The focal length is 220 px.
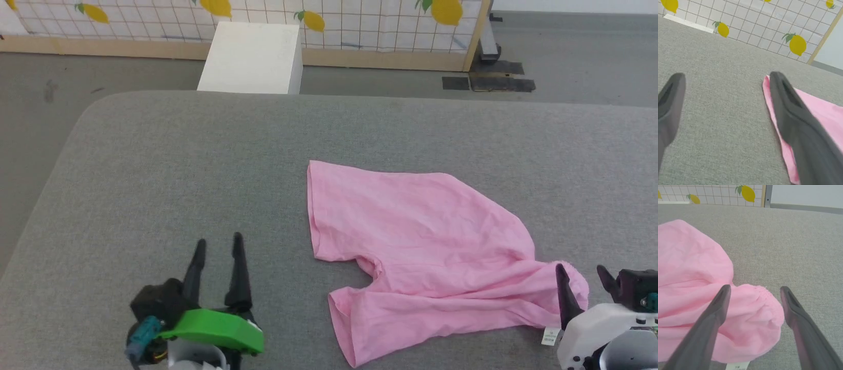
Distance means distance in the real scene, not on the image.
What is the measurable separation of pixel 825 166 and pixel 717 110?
197mm

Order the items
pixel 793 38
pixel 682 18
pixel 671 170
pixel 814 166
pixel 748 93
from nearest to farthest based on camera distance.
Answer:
pixel 814 166 < pixel 671 170 < pixel 748 93 < pixel 682 18 < pixel 793 38

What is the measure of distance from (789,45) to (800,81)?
2.014ft

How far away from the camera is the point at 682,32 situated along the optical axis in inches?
15.28

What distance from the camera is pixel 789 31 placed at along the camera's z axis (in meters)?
0.93

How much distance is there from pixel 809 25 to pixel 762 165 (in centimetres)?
80.5

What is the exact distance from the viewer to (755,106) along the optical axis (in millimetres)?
294

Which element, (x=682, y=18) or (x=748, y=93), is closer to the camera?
(x=748, y=93)

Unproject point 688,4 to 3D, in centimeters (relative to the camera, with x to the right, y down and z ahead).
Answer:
(-25.7, -36.8, 84.4)

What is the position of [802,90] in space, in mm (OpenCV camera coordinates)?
(83, -5, 368)

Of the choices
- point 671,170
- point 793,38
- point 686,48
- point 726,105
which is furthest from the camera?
point 793,38

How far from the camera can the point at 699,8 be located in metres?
0.86

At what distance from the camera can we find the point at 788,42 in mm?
962

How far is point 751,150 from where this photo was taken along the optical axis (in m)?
0.24

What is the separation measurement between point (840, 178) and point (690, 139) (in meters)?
0.17

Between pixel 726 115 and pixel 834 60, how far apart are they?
42.71 inches

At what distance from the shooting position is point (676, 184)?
0.607 feet

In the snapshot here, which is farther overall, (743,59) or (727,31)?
(727,31)

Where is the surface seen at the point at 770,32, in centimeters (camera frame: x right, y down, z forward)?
(8.5, -26.0, 93.4)

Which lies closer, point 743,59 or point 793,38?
point 743,59

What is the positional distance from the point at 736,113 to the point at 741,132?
0.03 metres

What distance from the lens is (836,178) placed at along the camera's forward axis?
0.07 m

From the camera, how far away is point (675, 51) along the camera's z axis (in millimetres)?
318
